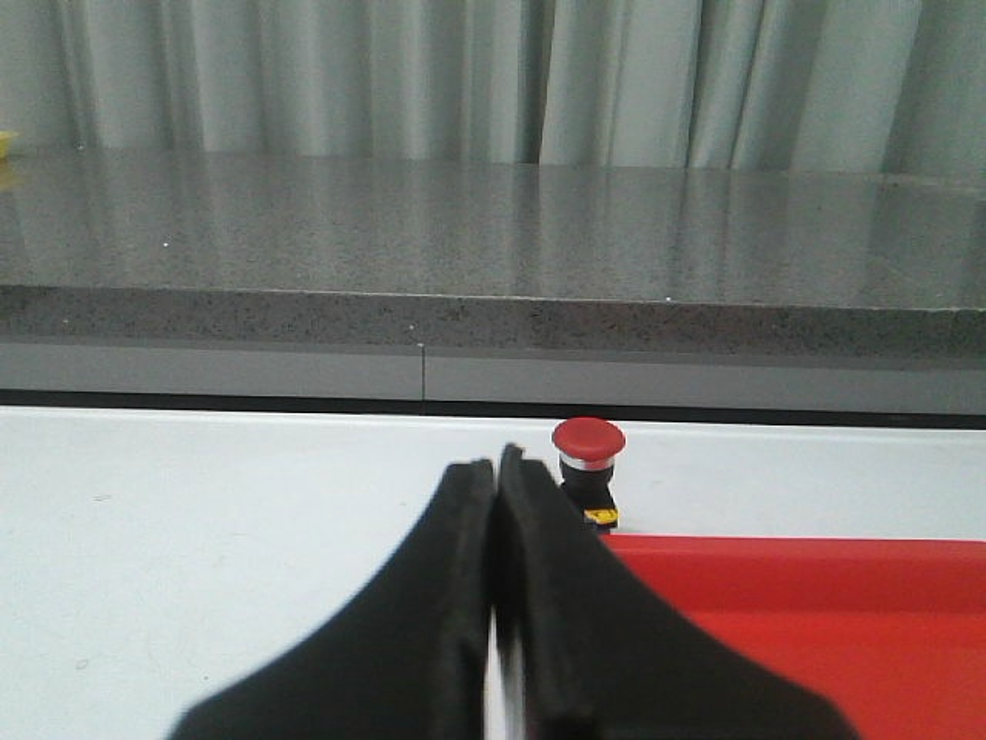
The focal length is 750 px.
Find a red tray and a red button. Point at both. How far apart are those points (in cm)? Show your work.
Red tray: pixel (874, 623), depth ≈ 37.9 cm
Red button: pixel (583, 438), depth ≈ 39.8 cm
Gap in the image plane ≈ 16.8 cm
Depth gap = 39.8 - 37.9 = 1.9 cm
Total distance = √(gap in the image plane² + depth gap²) = √(16.8² + 1.9²) = 16.9 cm
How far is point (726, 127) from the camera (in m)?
1.107
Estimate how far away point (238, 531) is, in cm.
43.4
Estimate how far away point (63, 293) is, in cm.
53.4
